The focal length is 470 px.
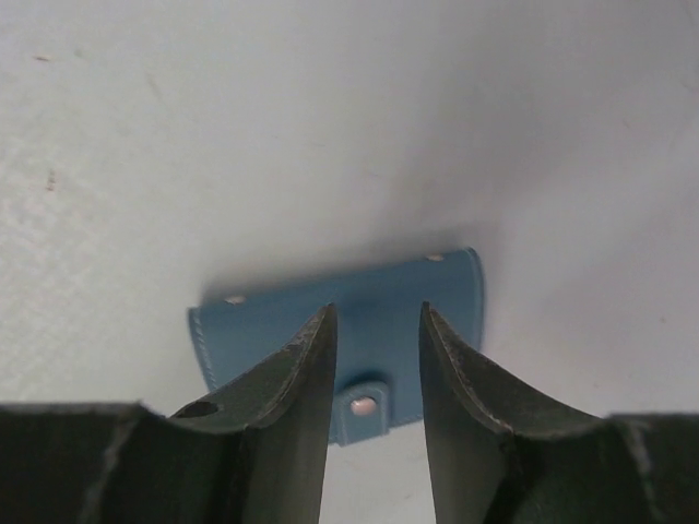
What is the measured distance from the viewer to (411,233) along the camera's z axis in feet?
0.580

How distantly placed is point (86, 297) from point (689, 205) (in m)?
0.248

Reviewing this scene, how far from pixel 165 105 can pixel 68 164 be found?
3.3 centimetres

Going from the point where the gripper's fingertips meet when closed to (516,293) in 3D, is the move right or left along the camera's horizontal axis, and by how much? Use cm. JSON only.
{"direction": "right", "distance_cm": 6.5}

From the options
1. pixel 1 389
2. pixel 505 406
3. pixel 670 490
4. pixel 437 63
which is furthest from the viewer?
pixel 1 389

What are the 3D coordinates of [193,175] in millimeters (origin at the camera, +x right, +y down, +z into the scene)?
(-48, -27, 150)

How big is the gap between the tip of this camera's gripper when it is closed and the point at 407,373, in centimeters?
4.4

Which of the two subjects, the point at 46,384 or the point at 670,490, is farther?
the point at 46,384

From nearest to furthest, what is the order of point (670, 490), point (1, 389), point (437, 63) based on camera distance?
point (670, 490) < point (437, 63) < point (1, 389)

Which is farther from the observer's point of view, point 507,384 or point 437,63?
point 437,63

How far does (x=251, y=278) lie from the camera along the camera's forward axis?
171 mm

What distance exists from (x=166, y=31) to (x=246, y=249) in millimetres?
69

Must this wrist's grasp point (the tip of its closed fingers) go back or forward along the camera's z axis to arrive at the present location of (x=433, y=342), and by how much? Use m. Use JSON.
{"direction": "back", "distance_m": 0.039}

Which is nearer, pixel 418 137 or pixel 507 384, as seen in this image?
pixel 507 384

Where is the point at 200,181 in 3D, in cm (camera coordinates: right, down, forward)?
(-4.7, -2.5, 15.1)

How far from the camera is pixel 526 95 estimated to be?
6.34 inches

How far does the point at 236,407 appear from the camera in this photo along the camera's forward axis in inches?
2.93

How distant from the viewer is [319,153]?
0.509 ft

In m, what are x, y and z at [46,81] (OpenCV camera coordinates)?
(-0.081, -0.048, 0.130)

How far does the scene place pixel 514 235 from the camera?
18.8cm

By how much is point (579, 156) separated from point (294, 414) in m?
0.157

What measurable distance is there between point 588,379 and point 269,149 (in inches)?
8.04

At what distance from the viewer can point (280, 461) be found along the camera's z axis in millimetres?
65

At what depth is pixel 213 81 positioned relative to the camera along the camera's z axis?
0.454 ft

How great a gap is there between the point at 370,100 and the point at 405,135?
0.017m

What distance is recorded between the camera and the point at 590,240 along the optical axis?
19.9cm

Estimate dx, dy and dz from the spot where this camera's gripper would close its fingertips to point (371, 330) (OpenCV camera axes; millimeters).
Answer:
(0, 8, 23)
